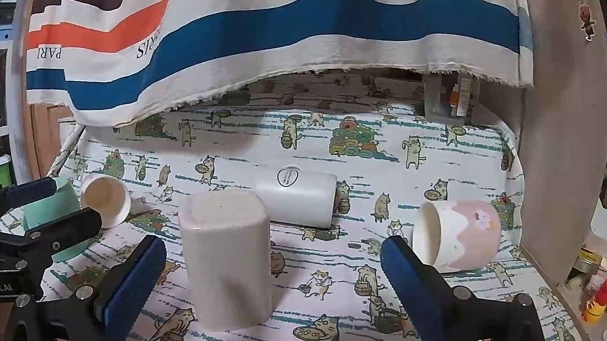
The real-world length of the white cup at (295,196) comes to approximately 4 inches.
